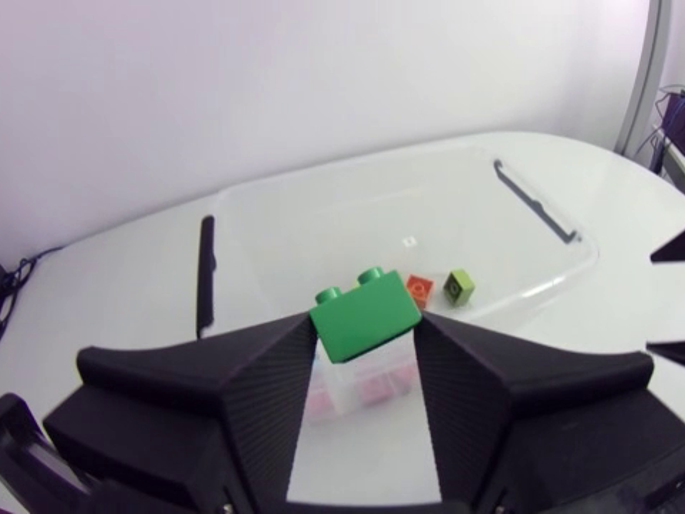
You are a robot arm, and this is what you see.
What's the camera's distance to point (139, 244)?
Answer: 50.2 cm
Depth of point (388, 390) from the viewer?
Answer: 31.2 cm
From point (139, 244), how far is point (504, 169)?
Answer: 57.6 cm
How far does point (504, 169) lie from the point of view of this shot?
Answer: 28.3 cm
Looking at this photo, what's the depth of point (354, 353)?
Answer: 10.1 cm
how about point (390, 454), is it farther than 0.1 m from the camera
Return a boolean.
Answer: true
